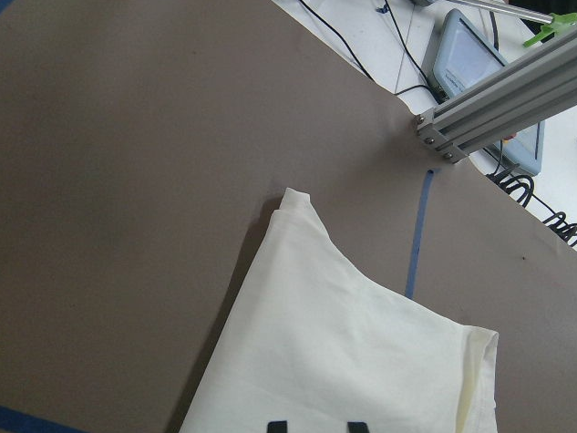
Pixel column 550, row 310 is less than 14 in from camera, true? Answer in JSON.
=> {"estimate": false}
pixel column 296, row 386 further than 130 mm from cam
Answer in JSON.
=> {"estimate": true}
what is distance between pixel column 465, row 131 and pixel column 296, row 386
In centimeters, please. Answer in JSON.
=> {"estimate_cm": 32.1}
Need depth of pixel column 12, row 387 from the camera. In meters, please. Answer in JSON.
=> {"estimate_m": 0.225}
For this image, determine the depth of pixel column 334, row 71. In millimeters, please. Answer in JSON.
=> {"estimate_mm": 445}
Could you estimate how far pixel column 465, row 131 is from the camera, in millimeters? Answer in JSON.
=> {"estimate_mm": 459}
